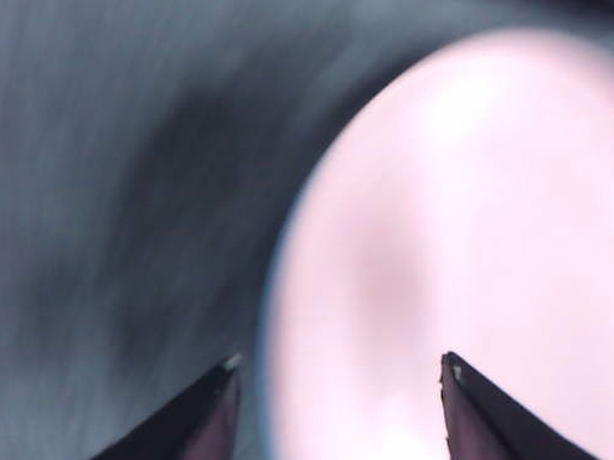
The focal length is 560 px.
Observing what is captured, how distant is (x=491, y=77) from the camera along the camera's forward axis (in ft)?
0.721

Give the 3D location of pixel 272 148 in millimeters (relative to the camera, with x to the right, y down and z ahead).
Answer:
(-11, -27, 184)

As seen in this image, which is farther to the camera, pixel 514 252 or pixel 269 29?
pixel 514 252

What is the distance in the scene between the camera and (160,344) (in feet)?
0.535

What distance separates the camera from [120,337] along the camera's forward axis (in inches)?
6.29

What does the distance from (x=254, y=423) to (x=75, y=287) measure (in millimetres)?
65

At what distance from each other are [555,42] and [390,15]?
79mm

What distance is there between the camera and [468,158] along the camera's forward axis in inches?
8.27

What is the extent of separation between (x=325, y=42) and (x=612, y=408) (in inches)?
7.03

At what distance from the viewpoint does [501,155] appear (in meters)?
0.216

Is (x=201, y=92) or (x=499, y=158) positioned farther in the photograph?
(x=499, y=158)

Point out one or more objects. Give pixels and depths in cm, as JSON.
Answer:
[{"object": "pink plate", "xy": [494, 262], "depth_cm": 20.7}]

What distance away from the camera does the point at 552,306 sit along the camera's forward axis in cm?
21.4

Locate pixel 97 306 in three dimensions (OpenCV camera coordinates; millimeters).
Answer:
(-57, 21, 159)

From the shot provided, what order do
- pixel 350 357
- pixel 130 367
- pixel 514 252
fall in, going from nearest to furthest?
pixel 130 367, pixel 350 357, pixel 514 252

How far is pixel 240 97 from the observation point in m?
0.182

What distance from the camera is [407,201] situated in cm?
19.8

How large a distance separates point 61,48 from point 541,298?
0.183 meters
